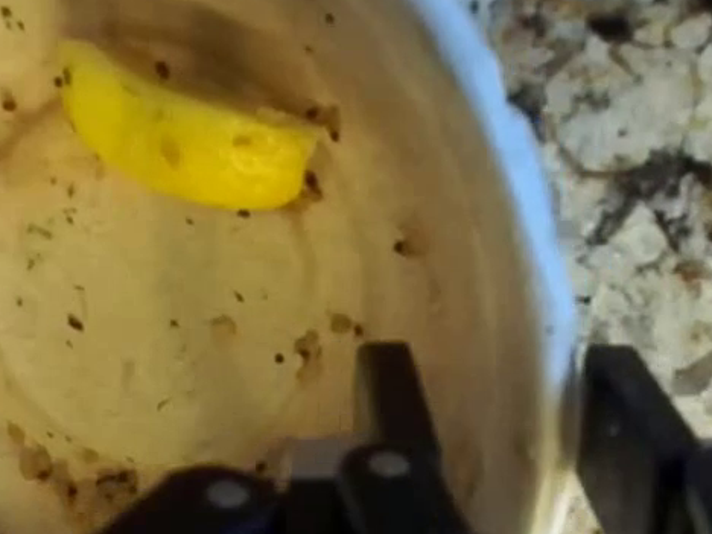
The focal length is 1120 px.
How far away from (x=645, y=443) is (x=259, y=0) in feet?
0.327

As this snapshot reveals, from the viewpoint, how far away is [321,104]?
0.201 m

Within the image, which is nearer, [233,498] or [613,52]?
[233,498]

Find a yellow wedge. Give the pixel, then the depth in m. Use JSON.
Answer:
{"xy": [186, 140], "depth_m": 0.199}

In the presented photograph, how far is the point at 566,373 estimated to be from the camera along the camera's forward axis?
0.513ft

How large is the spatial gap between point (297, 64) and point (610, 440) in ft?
0.285

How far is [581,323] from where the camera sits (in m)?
0.225

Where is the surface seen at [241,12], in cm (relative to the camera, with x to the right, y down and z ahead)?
(-2.0, -4.4, 19.6)

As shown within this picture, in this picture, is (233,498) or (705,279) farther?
(705,279)

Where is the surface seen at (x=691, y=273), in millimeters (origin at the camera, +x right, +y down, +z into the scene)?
(64, 1, 216)

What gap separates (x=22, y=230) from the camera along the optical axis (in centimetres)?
23.5

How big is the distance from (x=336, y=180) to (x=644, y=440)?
0.086 metres

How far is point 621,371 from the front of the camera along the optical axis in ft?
0.516

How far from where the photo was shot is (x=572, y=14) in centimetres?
21.2

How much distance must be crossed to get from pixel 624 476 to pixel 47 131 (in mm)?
139

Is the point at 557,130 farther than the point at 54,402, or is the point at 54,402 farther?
the point at 54,402

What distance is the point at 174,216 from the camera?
0.747 ft

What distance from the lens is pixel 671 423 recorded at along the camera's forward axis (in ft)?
0.464
